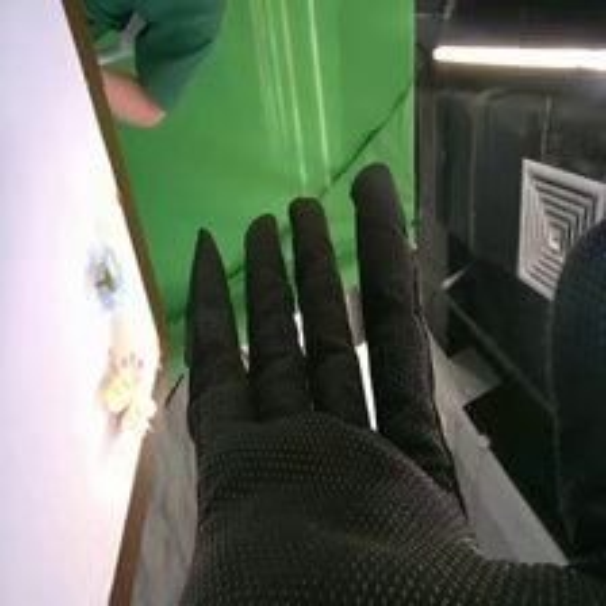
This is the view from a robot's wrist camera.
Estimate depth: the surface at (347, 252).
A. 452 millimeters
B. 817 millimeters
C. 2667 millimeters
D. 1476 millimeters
D
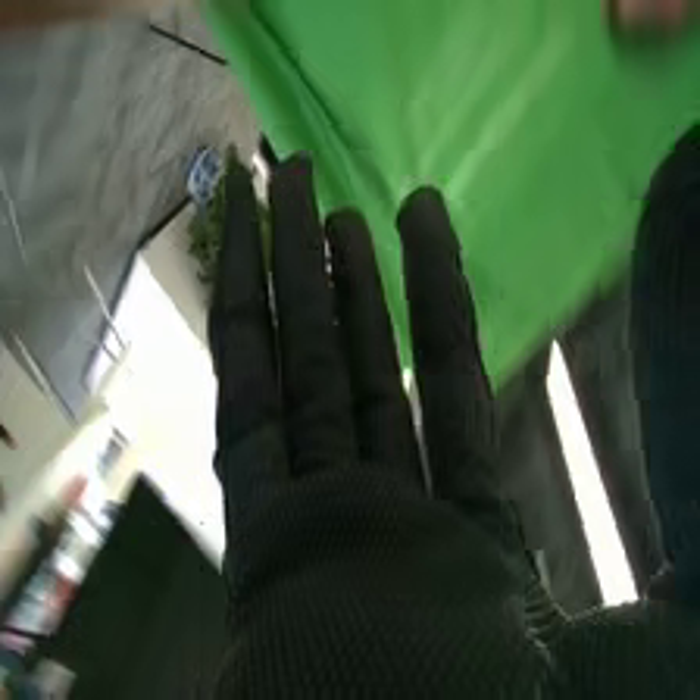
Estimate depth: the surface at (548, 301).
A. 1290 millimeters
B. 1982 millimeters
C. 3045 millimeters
A
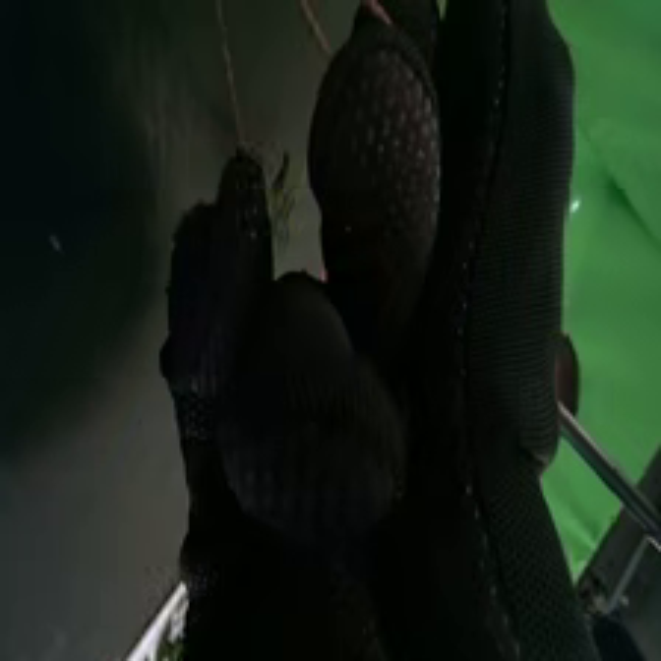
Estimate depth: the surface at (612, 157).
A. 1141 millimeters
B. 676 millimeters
A
